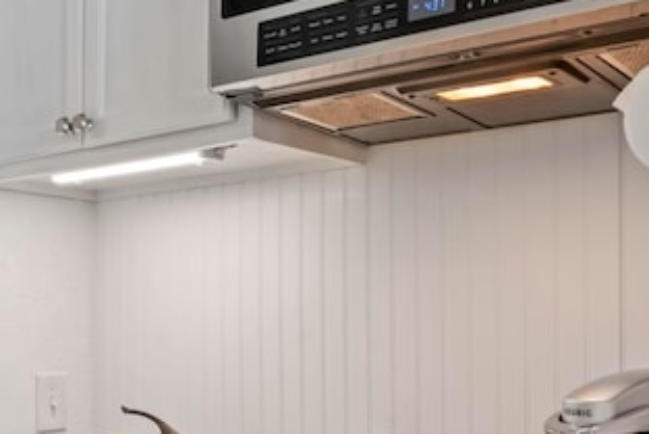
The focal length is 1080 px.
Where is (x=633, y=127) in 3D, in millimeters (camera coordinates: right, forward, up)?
(339, 1183, 98)

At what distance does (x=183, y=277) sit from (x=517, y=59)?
3.59 ft

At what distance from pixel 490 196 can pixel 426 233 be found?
0.15 metres

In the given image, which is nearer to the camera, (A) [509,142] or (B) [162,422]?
(A) [509,142]

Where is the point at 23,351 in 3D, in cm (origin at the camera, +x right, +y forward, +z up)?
(-64, 234, -29)

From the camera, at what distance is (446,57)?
1.44 meters

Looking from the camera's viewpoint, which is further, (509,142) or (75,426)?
(75,426)

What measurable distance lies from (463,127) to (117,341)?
1027 mm

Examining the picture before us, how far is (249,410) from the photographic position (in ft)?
7.14

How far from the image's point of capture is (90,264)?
8.16 feet

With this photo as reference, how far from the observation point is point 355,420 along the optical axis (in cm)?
201

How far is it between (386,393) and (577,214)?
0.49 m

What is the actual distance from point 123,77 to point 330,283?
543mm

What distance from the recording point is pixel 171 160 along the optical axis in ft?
6.41

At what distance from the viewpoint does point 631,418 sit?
45.8 inches

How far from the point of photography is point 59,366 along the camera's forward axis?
2.42 metres

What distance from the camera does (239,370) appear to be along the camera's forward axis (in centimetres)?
220

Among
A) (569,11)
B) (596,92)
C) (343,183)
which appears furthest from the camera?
(343,183)

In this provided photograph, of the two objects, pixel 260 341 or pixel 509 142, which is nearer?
pixel 509 142

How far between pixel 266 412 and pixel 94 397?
1.76 ft

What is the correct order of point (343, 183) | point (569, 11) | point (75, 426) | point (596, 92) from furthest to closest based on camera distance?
point (75, 426), point (343, 183), point (596, 92), point (569, 11)

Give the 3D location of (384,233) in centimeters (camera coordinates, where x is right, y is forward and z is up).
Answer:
(11, 198, -3)

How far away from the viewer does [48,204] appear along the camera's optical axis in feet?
7.85
